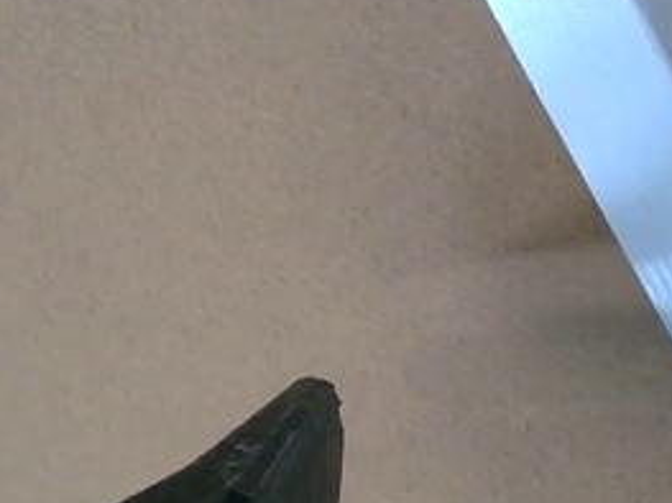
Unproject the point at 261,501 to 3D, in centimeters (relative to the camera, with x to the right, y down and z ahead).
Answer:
(-0.6, 2.3, 10.5)

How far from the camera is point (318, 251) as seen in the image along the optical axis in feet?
0.633

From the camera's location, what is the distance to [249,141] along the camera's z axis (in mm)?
190

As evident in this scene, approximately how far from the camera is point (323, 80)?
0.175 m

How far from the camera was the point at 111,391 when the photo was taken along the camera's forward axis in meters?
0.244

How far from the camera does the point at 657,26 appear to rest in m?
0.129

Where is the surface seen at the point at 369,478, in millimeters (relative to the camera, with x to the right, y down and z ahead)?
(7, 44, 215)

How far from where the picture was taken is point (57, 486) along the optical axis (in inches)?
10.74

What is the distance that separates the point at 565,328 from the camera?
0.173 metres

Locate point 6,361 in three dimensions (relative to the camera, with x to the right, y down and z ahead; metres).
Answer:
(-0.070, 0.024, 0.257)

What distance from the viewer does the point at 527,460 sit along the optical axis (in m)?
0.191

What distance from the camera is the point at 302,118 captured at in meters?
0.181
